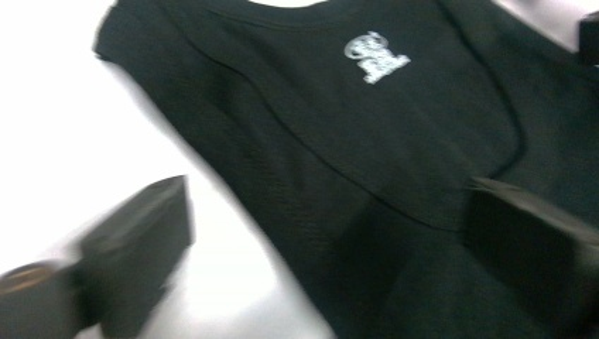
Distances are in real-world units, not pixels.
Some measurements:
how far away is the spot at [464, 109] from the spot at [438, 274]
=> 8.2 cm
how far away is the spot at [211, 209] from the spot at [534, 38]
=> 21.1 cm
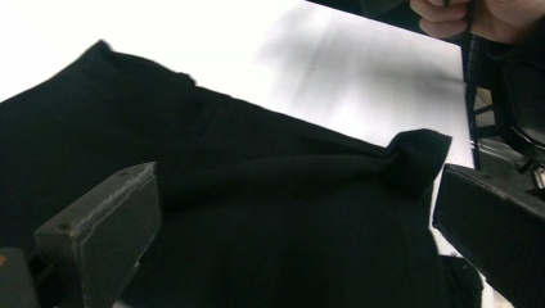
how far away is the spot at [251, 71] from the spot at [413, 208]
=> 19.1 cm
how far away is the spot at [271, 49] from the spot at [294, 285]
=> 23.9 cm
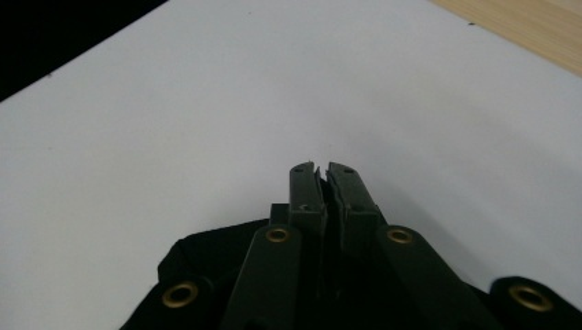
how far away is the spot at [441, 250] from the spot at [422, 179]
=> 3.6 cm
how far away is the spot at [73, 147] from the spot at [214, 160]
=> 10.7 cm
